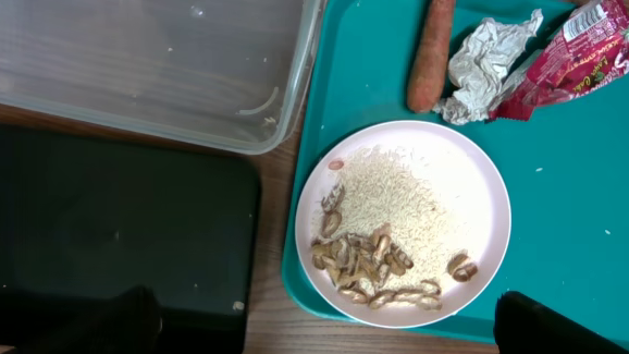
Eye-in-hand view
Along the hand's own axes, what displacement gets it to the glossy red wrapper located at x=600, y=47?
Options: 21.2 centimeters to the left, then 4.5 centimeters up, then 22.1 centimeters forward | 21.2 centimeters to the left, then 4.5 centimeters down, then 22.1 centimeters forward | 21.2 centimeters to the right, then 4.5 centimeters down, then 22.1 centimeters forward | 21.2 centimeters to the right, then 4.5 centimeters up, then 22.1 centimeters forward
Answer:
21.2 centimeters to the right, then 4.5 centimeters up, then 22.1 centimeters forward
sideways offset the carrot vs gripper
Options: 7.8 centimeters to the right | 7.8 centimeters to the left
Answer:
7.8 centimeters to the right
By how much should the gripper move forward to bring its tips level with the carrot?
Options: 11.3 centimeters | 21.2 centimeters | 6.0 centimeters
Answer:
21.2 centimeters
My hand camera: how far up or down to the carrot from my aim?
Options: 2.5 centimeters up | 2.5 centimeters down
Answer:
2.5 centimeters up
